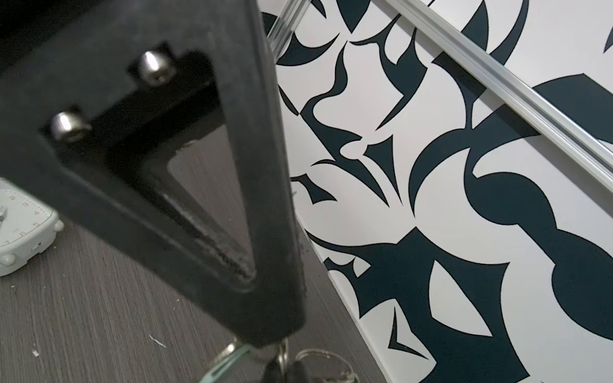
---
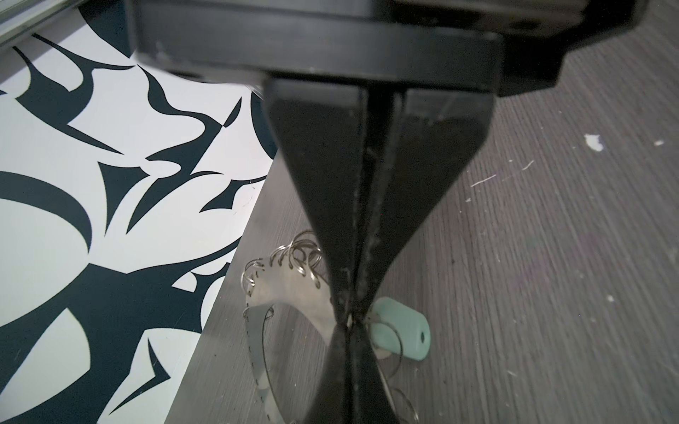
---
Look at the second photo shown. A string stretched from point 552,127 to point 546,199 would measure 4.9 centimeters.
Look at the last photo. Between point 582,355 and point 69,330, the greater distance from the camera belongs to point 69,330.
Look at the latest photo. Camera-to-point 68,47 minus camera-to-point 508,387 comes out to 28.2 centimeters.
